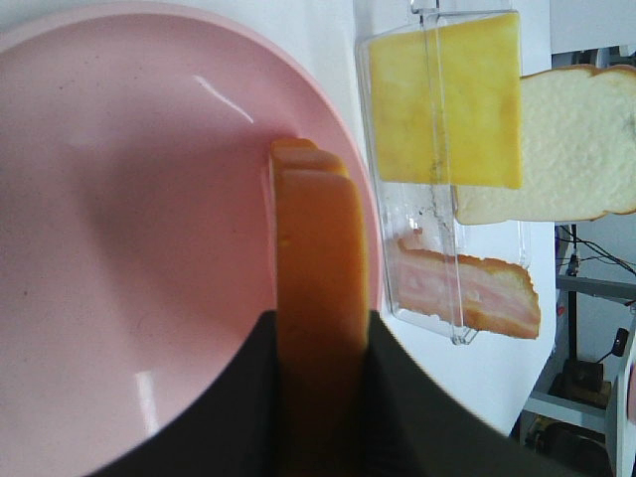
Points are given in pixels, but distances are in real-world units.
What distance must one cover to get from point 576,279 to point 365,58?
3.052 m

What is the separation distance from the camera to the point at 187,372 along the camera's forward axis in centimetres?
19.1

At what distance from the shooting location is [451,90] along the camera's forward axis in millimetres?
243

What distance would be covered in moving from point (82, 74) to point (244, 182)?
0.076 m

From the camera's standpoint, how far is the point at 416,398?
0.079 metres

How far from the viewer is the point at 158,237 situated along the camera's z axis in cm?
17.8

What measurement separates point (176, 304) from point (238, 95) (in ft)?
0.274

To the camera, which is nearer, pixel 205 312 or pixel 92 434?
pixel 92 434

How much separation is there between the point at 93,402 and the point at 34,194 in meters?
0.071

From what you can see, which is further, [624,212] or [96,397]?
[624,212]

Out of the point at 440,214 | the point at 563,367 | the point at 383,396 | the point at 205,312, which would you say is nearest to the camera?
the point at 383,396

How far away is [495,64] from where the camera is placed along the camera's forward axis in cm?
22.6

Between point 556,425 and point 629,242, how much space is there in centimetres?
143.5

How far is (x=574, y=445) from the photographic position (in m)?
2.252

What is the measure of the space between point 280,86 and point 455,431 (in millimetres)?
153

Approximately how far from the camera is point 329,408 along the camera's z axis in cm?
9.1

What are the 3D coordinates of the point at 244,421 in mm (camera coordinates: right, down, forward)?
(-10, 30, 72)

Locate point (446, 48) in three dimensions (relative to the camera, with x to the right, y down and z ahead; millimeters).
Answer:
(63, -82, 239)

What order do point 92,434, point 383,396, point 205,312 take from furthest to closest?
point 205,312 → point 92,434 → point 383,396

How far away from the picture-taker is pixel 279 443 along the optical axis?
0.091m

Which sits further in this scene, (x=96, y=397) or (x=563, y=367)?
(x=563, y=367)

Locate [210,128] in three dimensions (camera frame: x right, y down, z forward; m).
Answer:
(-0.041, -0.034, 0.190)

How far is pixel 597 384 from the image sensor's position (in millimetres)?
3374
